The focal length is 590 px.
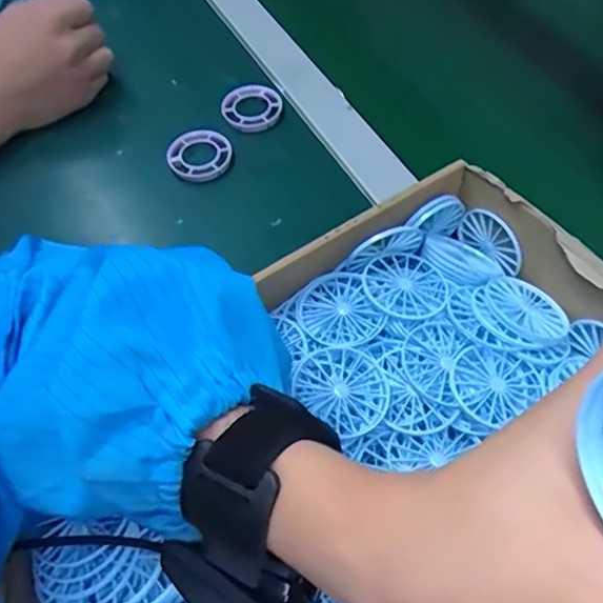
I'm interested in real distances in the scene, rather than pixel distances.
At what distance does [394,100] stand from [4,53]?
0.58 meters

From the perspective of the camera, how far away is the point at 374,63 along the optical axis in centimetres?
89.5

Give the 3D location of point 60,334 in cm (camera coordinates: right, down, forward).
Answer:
(-8.4, 1.1, 20.6)

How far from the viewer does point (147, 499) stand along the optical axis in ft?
0.66

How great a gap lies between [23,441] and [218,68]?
18.50 inches

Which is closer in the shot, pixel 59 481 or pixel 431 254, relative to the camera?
pixel 59 481

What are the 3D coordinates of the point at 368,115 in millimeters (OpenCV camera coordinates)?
(106, -292, 924)

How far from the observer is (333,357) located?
0.33 meters

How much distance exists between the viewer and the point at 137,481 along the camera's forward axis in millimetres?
195

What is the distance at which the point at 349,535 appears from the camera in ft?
0.53

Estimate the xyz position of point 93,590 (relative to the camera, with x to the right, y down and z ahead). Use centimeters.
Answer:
(-9.2, 12.7, 25.9)

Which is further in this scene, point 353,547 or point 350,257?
point 350,257

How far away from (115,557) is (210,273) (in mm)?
141

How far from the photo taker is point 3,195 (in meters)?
0.49

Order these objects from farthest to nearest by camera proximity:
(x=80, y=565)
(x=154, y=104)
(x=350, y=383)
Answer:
(x=154, y=104) > (x=350, y=383) > (x=80, y=565)

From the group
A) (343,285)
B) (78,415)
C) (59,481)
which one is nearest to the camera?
(78,415)

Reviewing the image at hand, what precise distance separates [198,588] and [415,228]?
0.23m

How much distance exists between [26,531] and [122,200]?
0.36m

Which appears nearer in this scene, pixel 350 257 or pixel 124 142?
pixel 350 257

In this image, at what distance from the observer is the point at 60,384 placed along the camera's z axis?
0.19 m

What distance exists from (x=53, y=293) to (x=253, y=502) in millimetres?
115

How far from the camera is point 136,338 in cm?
19.8

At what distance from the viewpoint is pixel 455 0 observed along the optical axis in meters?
0.80
